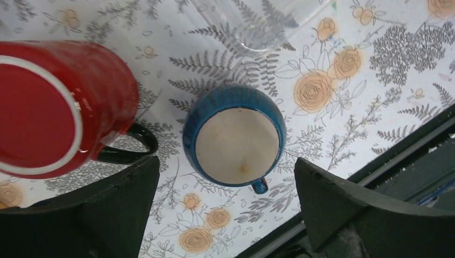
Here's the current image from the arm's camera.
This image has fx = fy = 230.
Input: Centring the red mug near [54, 102] horizontally in the frame: does it need to travel right or left?
Output: Right.
Input: Do the gripper's fingertips sit more than 3.5 cm away from the blue mug near [236, 142], measured in a straight line? True or false?
Output: False.
Input: To get to the red mug near [54, 102], does the blue mug near [236, 142] need to travel up or down in the frame?
Output: Up.
